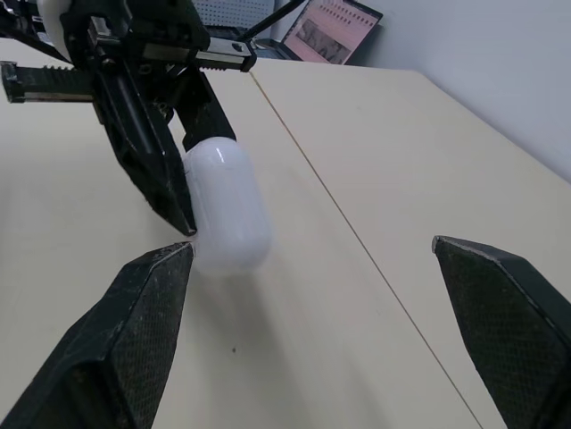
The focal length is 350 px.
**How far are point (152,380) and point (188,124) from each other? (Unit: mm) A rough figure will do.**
137 millimeters

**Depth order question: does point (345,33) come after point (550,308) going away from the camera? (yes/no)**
Yes

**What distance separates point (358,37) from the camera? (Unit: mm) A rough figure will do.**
880 millimeters

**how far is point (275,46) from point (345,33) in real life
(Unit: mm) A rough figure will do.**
289 millimeters

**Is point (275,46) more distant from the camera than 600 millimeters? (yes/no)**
Yes

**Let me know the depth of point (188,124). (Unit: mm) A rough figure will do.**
178 millimeters

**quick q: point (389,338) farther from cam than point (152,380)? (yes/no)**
Yes

